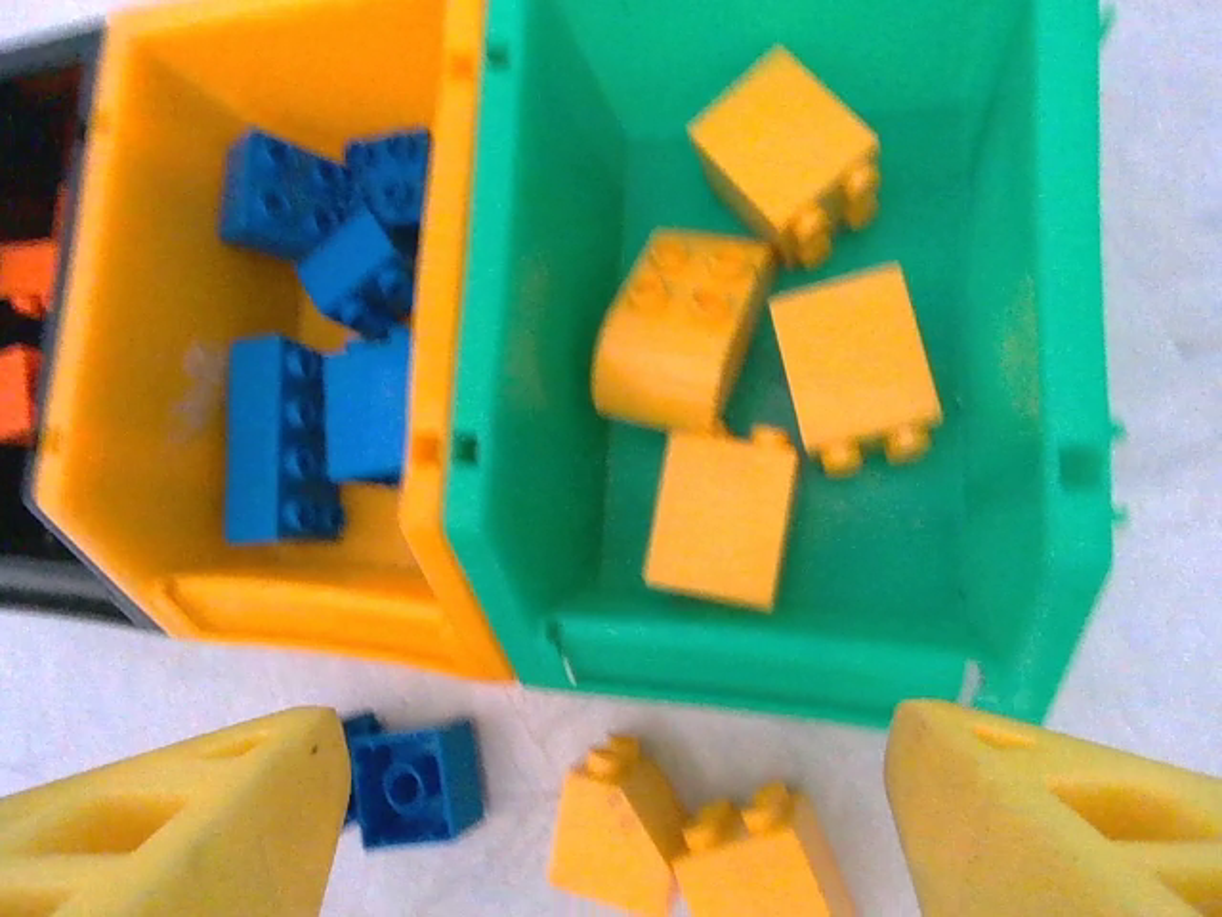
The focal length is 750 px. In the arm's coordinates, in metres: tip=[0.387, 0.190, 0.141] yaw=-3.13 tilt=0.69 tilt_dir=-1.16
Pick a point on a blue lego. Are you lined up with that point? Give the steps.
Blue lego: pixel (281, 497)
Going straight down, the gripper lands at: (724, 674)
Offset right in the image ≈ -0.132 m
Offset up in the image ≈ 0.048 m
Image right, in the arm's axes = (cos(yaw), sin(yaw)) = (cos(-3.13), sin(-3.13)) = (-1.000, -0.012)
Image up, in the arm's axes = (-sin(yaw), cos(yaw)) = (0.012, -1.000)
Move = offset right · image right + offset up · image up = -0.132 · (-1.000, -0.012) + 0.048 · (0.012, -1.000) = (0.133, -0.046) m
New position = tip + move = (0.387, 0.190) + (0.133, -0.046) = (0.520, 0.144) m
Distance to move = √(0.133² + (-0.046)²) = 0.141 m
Lined up (within 0.02 m)? 0.141 ≥ 0.02, so no
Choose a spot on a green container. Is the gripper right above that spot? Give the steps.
Green container: pixel (944, 574)
Going straight down, the gripper lands at: (724, 674)
Offset right in the image ≈ 0.052 m
Offset up in the image ≈ 0.022 m
Image right, in the arm's axes = (cos(yaw), sin(yaw)) = (cos(-3.13), sin(-3.13)) = (-1.000, -0.012)
Image up, in the arm's axes = (-sin(yaw), cos(yaw)) = (0.012, -1.000)
Move = offset right · image right + offset up · image up = 0.052 · (-1.000, -0.012) + 0.022 · (0.012, -1.000) = (-0.052, -0.023) m
New position = tip + move = (0.387, 0.190) + (-0.052, -0.023) = (0.335, 0.167) m
Distance to move = √((-0.052)² + (-0.023)²) = 0.057 m
Lined up (within 0.02 m)? 0.057 ≥ 0.02, so no
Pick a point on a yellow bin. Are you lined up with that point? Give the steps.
Yellow bin: pixel (312, 71)
Going straight down, the gripper lands at: (724, 674)
Offset right in the image ≈ -0.109 m
Offset up in the image ≈ 0.168 m
Image right, in the arm's axes = (cos(yaw), sin(yaw)) = (cos(-3.13), sin(-3.13)) = (-1.000, -0.012)
Image up, in the arm's axes = (-sin(yaw), cos(yaw)) = (0.012, -1.000)
Move = offset right · image right + offset up · image up = -0.109 · (-1.000, -0.012) + 0.168 · (0.012, -1.000) = (0.111, -0.167) m
New position = tip + move = (0.387, 0.190) + (0.111, -0.167) = (0.498, 0.023) m
Distance to move = √(0.111² + (-0.167)²) = 0.201 m
Lined up (within 0.02 m)? 0.201 ≥ 0.02, so no
